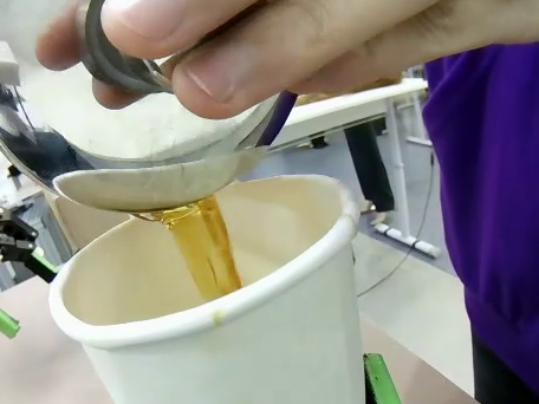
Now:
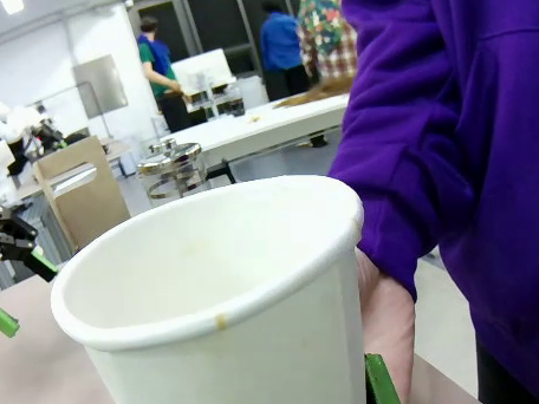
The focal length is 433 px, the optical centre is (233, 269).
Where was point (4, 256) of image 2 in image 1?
[4, 257]
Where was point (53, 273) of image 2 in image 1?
[53, 274]
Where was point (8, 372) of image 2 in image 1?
[9, 373]
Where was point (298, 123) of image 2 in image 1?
[298, 124]
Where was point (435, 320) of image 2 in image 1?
[435, 321]
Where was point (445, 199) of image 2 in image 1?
moved
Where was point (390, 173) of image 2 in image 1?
moved
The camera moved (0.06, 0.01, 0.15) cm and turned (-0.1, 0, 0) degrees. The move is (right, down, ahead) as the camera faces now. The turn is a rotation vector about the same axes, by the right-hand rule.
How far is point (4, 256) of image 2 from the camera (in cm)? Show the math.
Match in image 1: (4, 257)
Lens distortion: too large to triangulate
Estimated depth ≈ 43.9 cm
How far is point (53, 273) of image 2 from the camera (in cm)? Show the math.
Match in image 1: (53, 274)
Lens distortion: too large to triangulate
Estimated depth ≈ 47.0 cm
